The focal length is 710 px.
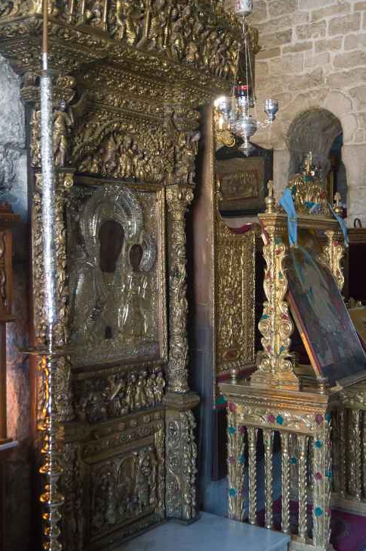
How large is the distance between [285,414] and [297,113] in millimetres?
5005

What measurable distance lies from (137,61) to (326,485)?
2.19 metres

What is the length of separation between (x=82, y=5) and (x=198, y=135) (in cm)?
115

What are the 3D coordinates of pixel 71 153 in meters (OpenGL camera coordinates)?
(-0.49, 0.53, -3.13)

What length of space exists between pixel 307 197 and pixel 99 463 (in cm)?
188

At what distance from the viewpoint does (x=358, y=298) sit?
22.0 ft

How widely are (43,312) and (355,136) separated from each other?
524 cm

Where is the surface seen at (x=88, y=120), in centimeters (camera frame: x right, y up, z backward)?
(-43, 71, -325)

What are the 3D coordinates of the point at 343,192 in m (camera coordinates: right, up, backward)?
(2.68, 1.39, -11.90)

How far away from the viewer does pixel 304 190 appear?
160 inches

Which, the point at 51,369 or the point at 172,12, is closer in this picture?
the point at 51,369

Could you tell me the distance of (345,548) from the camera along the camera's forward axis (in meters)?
3.72

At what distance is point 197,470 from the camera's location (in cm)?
382

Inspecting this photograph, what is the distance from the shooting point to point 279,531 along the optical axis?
3.66 meters

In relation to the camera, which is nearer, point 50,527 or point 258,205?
point 50,527

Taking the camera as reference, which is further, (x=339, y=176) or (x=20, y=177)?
(x=339, y=176)

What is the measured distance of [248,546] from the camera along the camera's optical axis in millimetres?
3428

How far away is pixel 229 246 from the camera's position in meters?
4.24

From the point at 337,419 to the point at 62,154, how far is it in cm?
253

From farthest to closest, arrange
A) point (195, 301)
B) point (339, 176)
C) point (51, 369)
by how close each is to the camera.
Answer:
point (339, 176) → point (195, 301) → point (51, 369)

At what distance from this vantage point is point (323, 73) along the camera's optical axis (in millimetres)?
7690

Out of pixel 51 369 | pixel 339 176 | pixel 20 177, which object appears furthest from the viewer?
pixel 339 176

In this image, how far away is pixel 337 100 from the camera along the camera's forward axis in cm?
755
